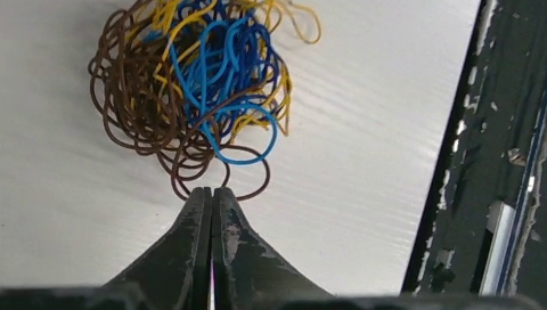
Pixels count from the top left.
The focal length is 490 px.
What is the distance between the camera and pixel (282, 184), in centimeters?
The camera is 27.8 cm from pixel (282, 184).
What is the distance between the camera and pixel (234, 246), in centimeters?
It's 9.5 cm away.
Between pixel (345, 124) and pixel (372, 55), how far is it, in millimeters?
45 mm
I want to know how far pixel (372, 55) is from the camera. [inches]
About 11.7 in from the camera.
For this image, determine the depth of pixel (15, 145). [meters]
0.224 m from the camera.
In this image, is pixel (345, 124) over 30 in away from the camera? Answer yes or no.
no
